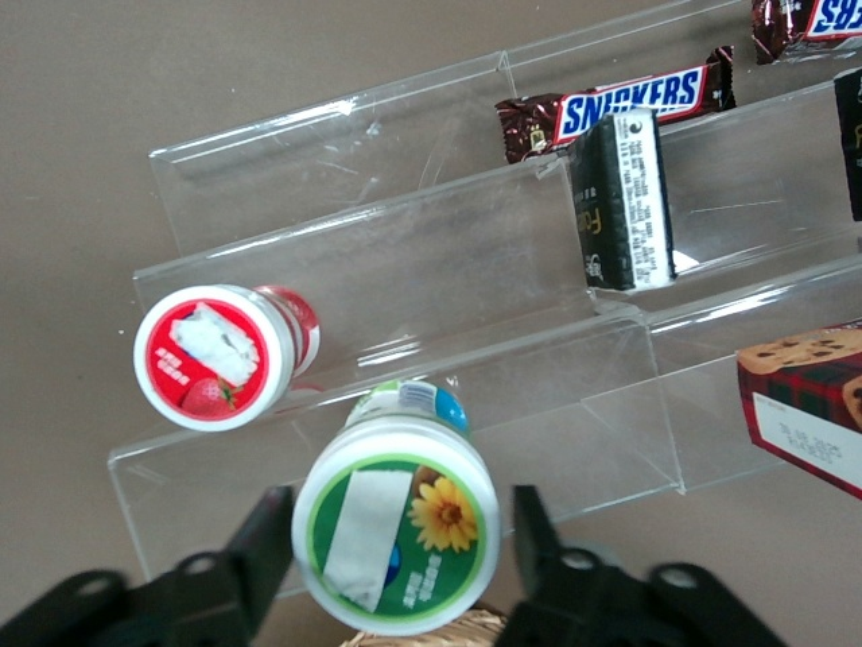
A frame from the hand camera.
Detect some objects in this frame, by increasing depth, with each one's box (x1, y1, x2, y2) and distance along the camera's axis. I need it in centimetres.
- red plaid cookie box: [737, 318, 862, 499], 17.2 cm
- red lid white container: [133, 284, 319, 431], 18.6 cm
- black small box: [568, 109, 676, 291], 21.4 cm
- clear acrylic display rack: [109, 1, 862, 577], 27.7 cm
- Snickers bar: [496, 46, 735, 163], 31.0 cm

